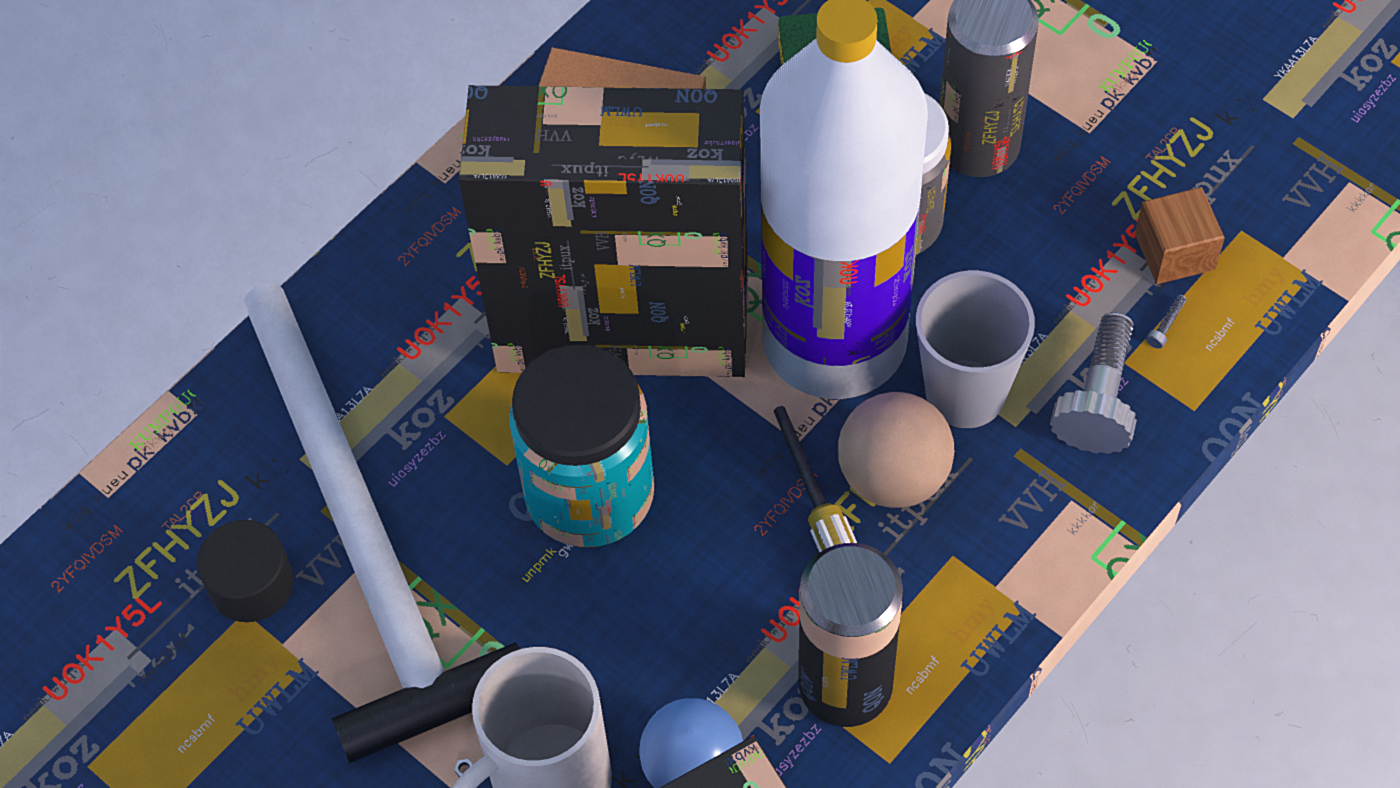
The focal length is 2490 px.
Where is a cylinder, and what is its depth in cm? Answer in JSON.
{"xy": [245, 570], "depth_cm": 140.4}
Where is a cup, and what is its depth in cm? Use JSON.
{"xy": [974, 338], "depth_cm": 147.4}
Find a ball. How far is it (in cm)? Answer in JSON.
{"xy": [896, 450], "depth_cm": 139.8}
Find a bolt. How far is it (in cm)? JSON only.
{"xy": [1159, 334], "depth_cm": 148.9}
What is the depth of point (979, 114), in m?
1.50
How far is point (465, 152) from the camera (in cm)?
132.8
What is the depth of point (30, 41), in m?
2.46
